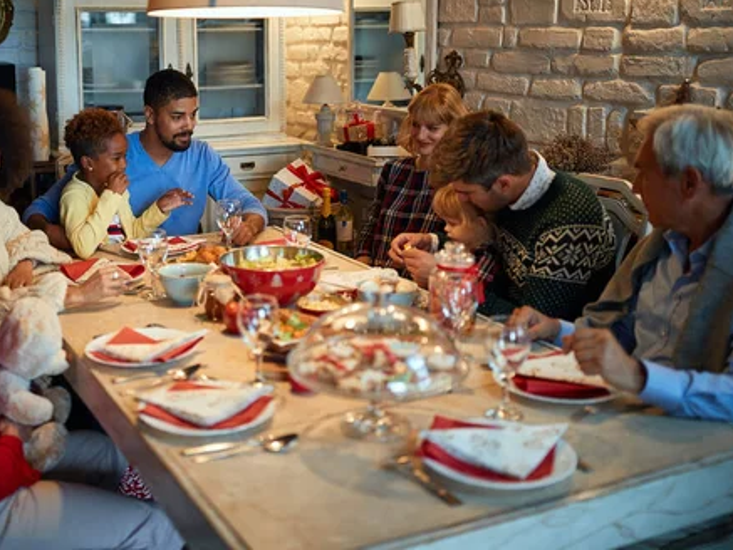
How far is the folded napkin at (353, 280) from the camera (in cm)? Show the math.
Opposite edges: (318, 281), (398, 277)
Physical span parallel to the image plane ≈ 21.4 cm
Span in the image = √((398 - 318)² + (281 - 277)²) = 80 px
Focal length ≈ 920 px
Depth = focal length · physical span / span in the image = 920 · 21.4 / 80 = 246.1 cm
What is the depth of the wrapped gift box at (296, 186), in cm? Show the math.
Opposite edges: (269, 183), (326, 183)
Physical span parallel to the image plane ≈ 30.1 cm
Span in the image = 326 - 269 = 57 px
Depth = focal length · physical span / span in the image = 920 · 30.1 / 57 = 485.8 cm
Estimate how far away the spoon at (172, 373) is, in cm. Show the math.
Opposite edges: (112, 383), (202, 366)
Physical span parallel to the image plane ≈ 18.2 cm
Span in the image = √((202 - 112)² + (383 - 366)²) = 92 px
Depth = focal length · physical span / span in the image = 920 · 18.2 / 92 = 182.0 cm
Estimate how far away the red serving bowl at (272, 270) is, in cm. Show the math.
Opposite edges: (219, 259), (324, 265)
Physical span parallel to the image plane ≈ 24.8 cm
Span in the image = √((324 - 219)² + (265 - 259)²) = 105 px
Depth = focal length · physical span / span in the image = 920 · 24.8 / 105 = 217.3 cm
